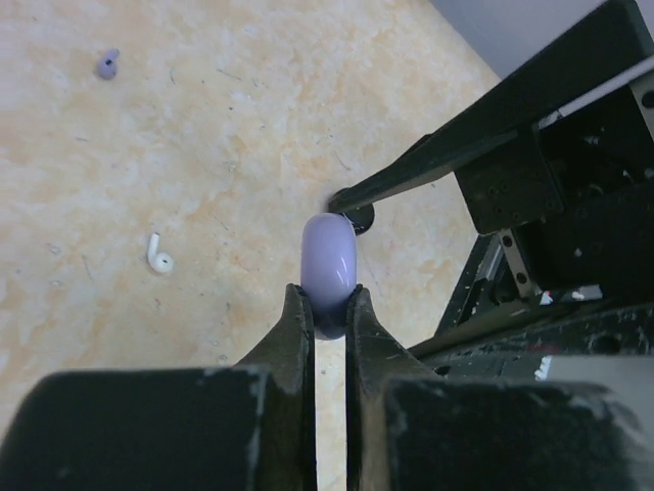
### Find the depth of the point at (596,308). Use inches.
Roughly 5.7 inches

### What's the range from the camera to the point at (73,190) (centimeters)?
Roughly 29.9 centimeters

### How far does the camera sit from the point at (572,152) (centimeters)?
Roughly 17.0 centimeters

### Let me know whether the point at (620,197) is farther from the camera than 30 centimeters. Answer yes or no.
No

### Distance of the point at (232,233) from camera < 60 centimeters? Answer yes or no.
Yes

